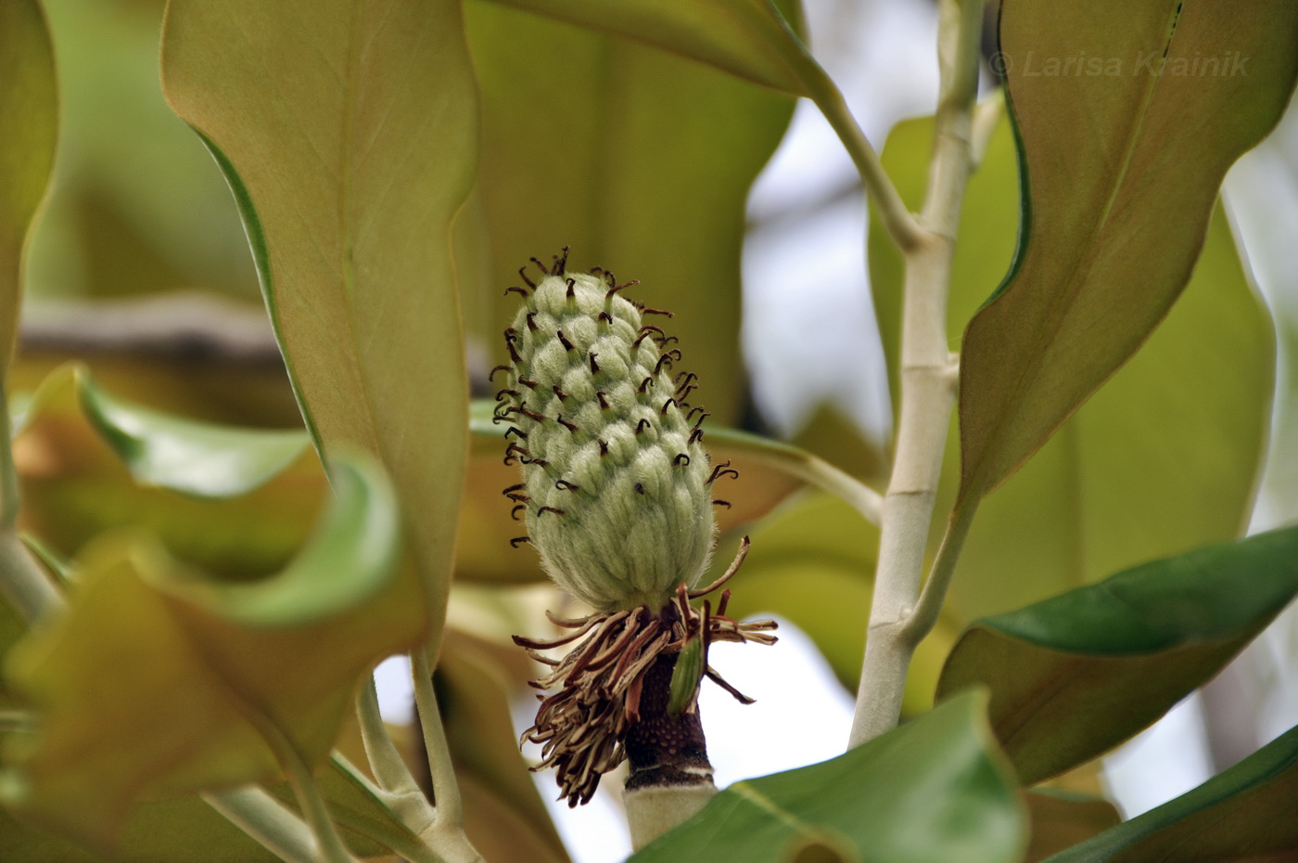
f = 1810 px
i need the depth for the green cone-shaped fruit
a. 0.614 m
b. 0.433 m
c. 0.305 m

c.

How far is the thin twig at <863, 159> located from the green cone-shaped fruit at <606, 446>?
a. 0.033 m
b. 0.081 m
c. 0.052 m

b.

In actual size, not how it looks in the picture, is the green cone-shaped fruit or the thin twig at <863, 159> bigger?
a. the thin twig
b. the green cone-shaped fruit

b.

